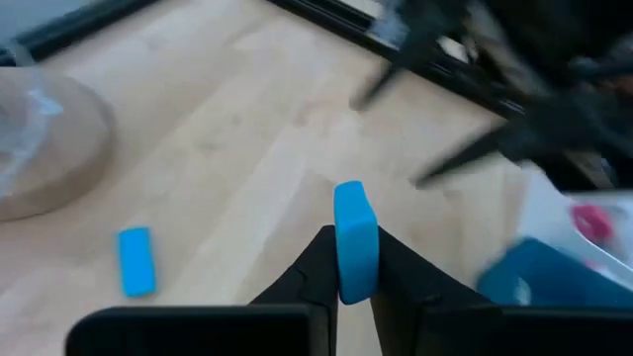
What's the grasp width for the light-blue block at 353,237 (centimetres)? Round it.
About 1 centimetre

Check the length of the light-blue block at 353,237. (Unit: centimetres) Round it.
About 3 centimetres

